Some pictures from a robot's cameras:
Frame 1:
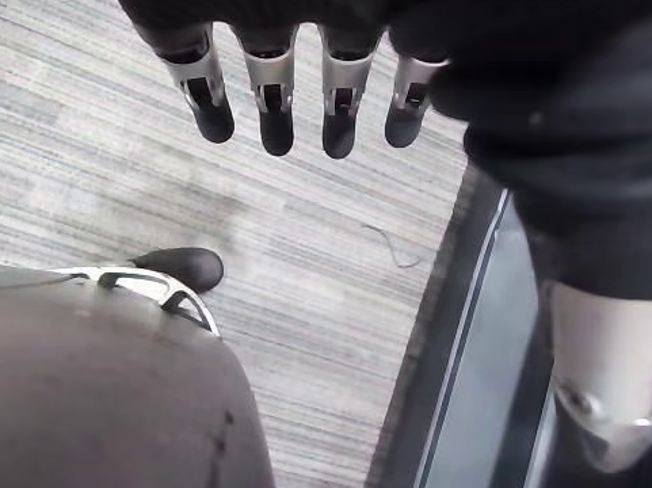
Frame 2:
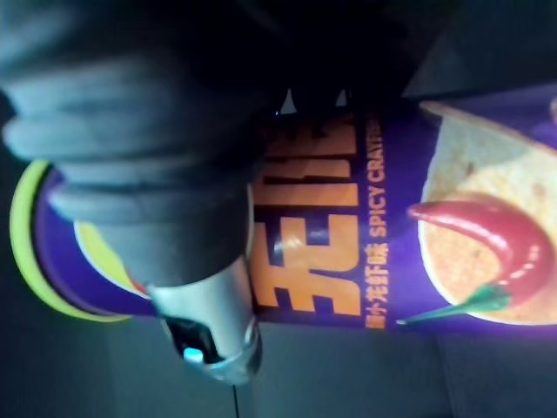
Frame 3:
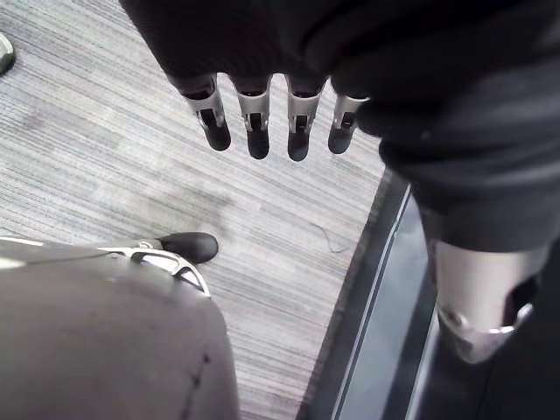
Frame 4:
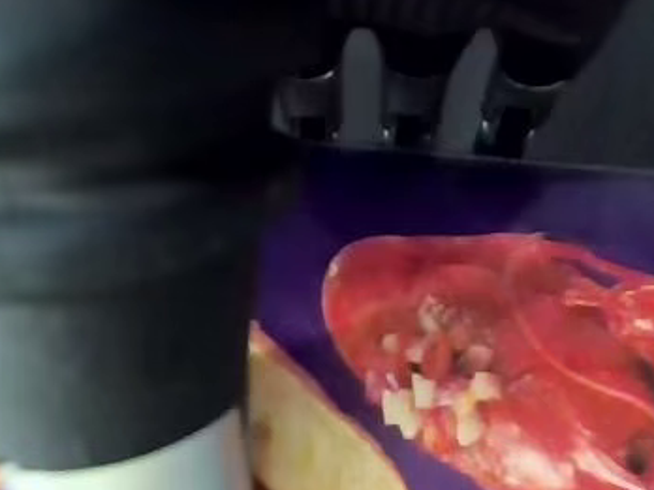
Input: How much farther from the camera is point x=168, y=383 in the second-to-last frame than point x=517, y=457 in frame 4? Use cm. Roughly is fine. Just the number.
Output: 2
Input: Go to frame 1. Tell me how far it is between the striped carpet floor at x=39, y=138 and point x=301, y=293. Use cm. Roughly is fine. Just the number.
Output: 40
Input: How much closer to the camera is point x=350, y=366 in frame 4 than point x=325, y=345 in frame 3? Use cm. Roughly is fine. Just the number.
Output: 54
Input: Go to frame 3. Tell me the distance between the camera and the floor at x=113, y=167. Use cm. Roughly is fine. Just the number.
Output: 54
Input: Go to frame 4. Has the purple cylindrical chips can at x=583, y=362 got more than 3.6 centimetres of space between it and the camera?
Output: Yep
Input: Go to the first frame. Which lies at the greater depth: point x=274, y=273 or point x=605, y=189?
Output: point x=274, y=273
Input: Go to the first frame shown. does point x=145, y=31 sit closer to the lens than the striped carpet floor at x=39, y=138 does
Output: Yep
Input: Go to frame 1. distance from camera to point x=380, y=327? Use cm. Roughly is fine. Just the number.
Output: 64
